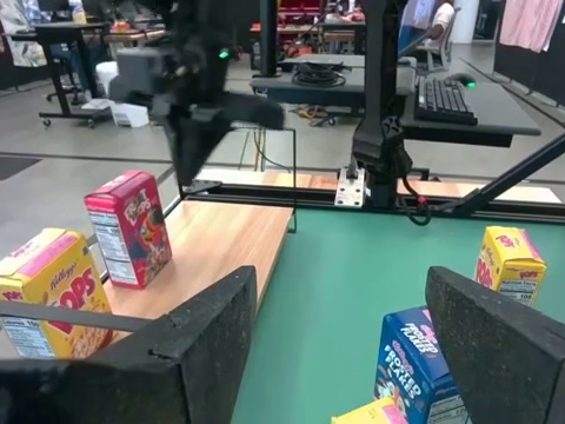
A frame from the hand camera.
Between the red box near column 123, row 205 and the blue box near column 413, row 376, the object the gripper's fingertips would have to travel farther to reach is the red box.
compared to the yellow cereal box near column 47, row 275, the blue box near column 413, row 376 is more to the right in this shot.
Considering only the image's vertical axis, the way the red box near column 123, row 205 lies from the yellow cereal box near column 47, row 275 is up.
